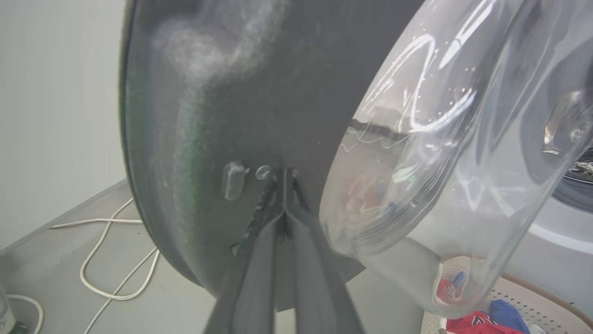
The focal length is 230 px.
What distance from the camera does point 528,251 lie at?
44.1cm

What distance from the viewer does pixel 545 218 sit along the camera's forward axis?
40.9cm

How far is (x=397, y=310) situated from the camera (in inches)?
20.98

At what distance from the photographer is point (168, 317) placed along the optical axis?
53.5 cm

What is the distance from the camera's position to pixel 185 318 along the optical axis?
1.740 feet

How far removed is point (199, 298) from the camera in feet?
1.85

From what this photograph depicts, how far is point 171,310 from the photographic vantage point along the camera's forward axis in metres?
0.55

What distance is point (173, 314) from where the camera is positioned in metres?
0.54
